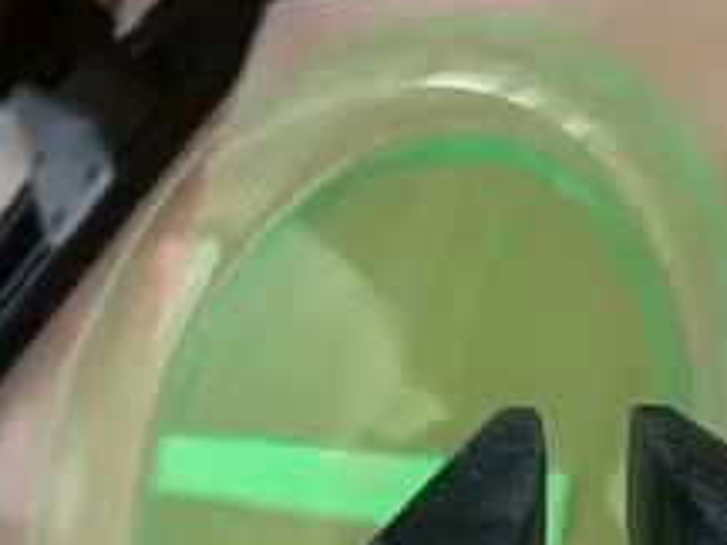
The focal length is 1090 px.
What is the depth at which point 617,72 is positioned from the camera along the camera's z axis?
17.3cm

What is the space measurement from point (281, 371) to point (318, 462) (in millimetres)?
22

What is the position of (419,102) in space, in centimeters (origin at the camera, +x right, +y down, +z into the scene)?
(1.1, -3.1, 20.3)

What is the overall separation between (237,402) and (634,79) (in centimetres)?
9.4

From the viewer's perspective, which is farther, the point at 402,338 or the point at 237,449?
the point at 237,449

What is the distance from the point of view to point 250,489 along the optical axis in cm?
19.8

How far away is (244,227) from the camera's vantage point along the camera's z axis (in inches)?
8.91

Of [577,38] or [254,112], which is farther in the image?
[254,112]

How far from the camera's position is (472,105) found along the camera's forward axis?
7.55 inches

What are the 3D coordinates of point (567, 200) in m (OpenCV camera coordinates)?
(0.032, -0.011, 0.169)

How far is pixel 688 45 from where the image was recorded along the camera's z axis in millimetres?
165

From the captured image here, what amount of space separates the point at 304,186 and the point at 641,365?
0.297 feet

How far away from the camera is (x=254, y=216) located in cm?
22.6

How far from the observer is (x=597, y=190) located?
0.17 meters

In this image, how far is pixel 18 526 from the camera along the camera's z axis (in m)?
0.54

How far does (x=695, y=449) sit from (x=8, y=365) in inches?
21.36

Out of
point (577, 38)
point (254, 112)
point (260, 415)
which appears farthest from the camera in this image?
point (254, 112)

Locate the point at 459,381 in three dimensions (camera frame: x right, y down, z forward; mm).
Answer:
(15, 17, 170)

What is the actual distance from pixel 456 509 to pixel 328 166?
140 mm

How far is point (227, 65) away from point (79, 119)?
0.267ft

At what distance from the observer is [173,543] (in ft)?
0.68

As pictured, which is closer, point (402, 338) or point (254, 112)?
point (402, 338)

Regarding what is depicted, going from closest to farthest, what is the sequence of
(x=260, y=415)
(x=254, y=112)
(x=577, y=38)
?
(x=577, y=38)
(x=260, y=415)
(x=254, y=112)
